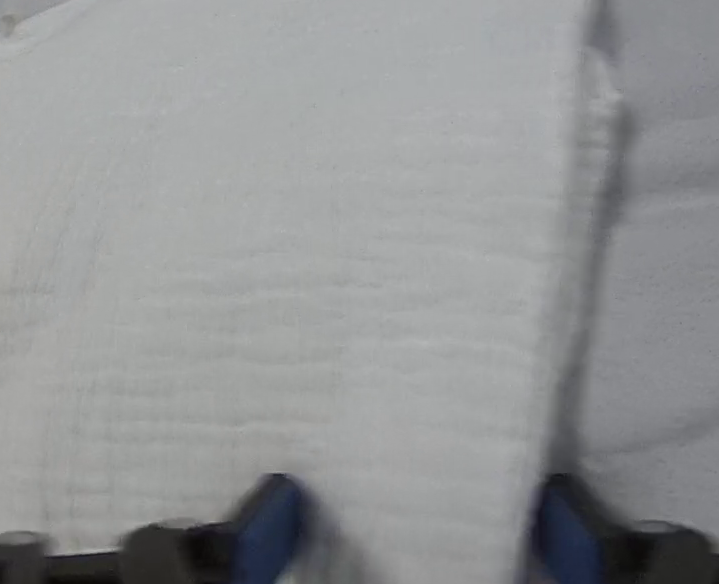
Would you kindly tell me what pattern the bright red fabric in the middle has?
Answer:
The fabric is actually white, with faint wrinkles.
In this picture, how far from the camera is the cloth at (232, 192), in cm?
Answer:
approx. 19.6 cm
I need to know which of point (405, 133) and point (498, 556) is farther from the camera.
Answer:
point (405, 133)
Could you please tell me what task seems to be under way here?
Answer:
The gripper appears to be handling or folding a piece of fabric.
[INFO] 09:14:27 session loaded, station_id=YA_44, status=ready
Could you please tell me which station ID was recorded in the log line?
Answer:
The recorded station ID is YA_44.
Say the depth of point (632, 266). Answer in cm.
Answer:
approx. 15.8 cm
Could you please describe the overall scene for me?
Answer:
A white, lightly wrinkled piece of fabric fills most of the view, with its edge running down the right side next to a greyish-white surface. Two dark gripper fingers with blue inner parts reach in from the bottom. The image is somewhat blurry.
